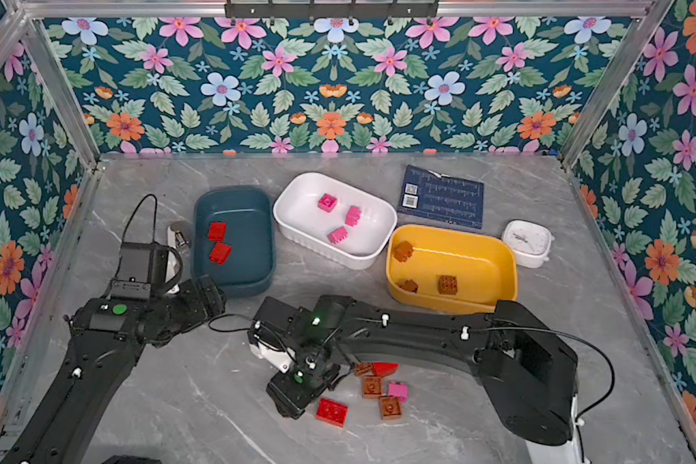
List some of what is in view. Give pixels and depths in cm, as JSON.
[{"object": "red lego brick", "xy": [220, 255], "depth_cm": 103.4}, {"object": "orange lego brick", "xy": [371, 388], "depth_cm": 86.4}, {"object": "teal plastic container", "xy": [249, 254], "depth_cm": 103.4}, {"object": "large red lego brick", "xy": [329, 412], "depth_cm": 83.9}, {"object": "white plastic container", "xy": [360, 240], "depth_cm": 106.4}, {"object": "small white round dish", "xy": [531, 242], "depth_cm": 102.4}]
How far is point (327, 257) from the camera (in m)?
1.023
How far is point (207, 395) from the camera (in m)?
0.866
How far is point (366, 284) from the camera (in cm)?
100.3
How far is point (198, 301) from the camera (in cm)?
73.5
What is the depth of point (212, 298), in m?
0.750
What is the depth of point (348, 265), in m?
1.008
